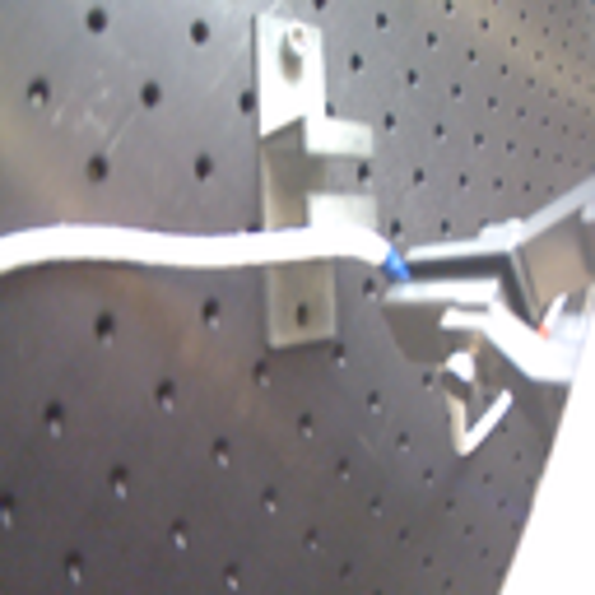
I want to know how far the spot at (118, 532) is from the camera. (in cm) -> Depth: 13.6 centimeters.
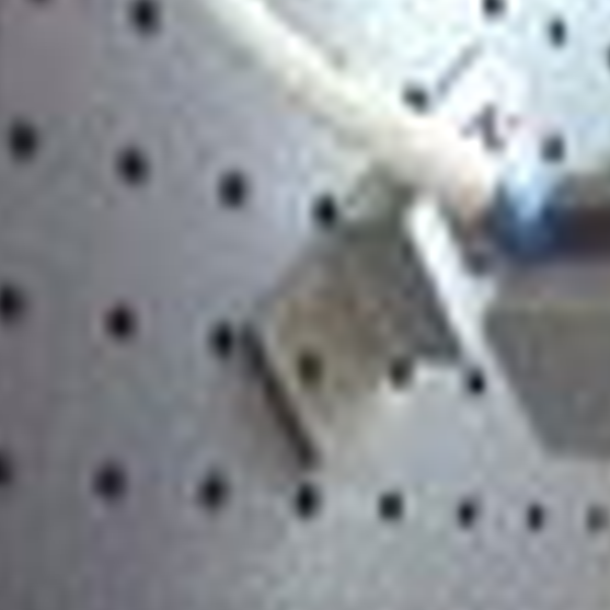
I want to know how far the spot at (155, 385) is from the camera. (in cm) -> Depth: 24.9 centimeters.
